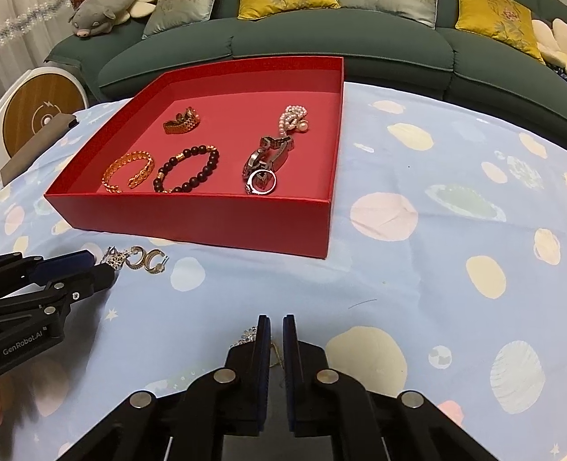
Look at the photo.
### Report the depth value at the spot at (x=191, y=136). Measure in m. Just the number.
0.272

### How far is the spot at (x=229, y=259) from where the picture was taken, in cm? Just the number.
17.1

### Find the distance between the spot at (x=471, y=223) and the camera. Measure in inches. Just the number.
6.7

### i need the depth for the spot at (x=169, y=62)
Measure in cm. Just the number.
81.3

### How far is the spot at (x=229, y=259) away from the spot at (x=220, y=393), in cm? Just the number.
10.8

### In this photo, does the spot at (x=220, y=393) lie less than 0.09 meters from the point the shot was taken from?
yes

